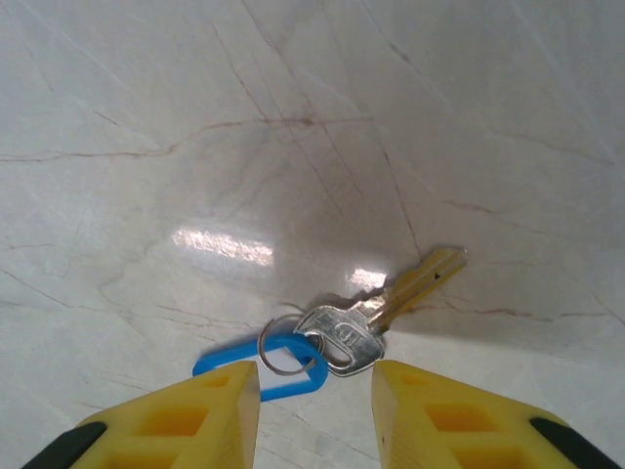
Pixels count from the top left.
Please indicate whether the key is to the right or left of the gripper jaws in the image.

right

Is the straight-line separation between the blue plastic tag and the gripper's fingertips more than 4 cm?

no

